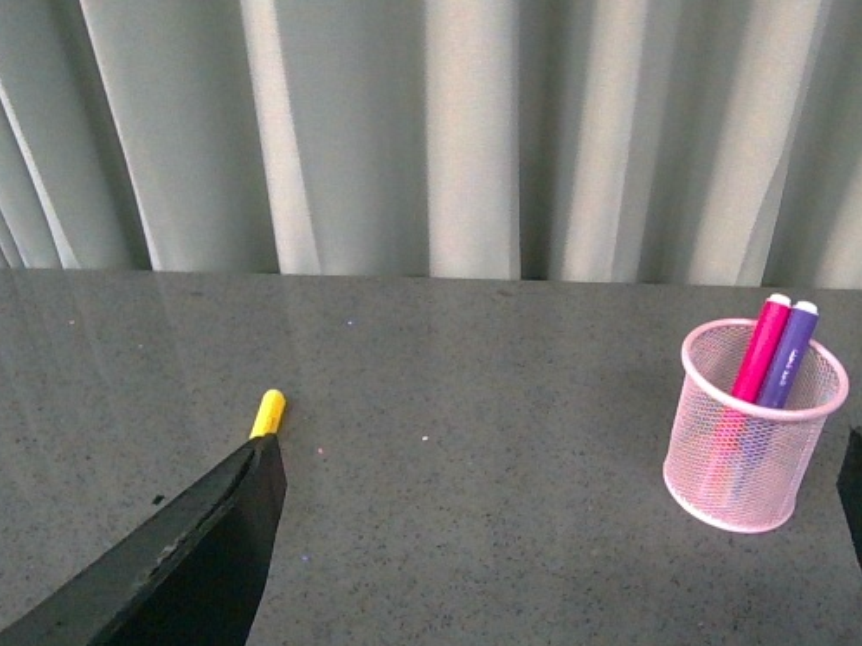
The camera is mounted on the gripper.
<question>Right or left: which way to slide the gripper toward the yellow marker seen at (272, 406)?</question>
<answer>left</answer>
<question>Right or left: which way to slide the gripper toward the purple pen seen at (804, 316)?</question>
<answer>right</answer>
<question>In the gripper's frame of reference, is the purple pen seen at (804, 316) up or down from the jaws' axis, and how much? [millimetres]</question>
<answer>110 down</answer>
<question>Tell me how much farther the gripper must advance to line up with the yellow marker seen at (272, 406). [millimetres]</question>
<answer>304</answer>
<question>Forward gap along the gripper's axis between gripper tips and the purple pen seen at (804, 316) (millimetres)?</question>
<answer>231</answer>
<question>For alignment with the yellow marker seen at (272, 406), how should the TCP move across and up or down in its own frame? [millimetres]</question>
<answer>158 to the left, 225 down</answer>
